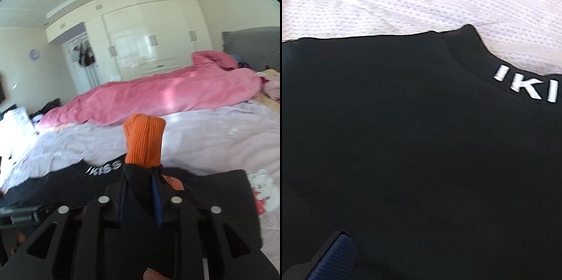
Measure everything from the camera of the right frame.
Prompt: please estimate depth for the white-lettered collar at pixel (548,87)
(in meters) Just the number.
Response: 0.213

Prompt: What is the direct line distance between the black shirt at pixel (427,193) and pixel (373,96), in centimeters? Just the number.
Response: 7.1

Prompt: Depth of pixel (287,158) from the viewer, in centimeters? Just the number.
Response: 15.8

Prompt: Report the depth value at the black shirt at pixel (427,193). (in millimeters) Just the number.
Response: 158

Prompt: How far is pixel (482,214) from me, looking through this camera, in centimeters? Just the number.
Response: 15.3

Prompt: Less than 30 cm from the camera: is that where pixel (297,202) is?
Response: yes

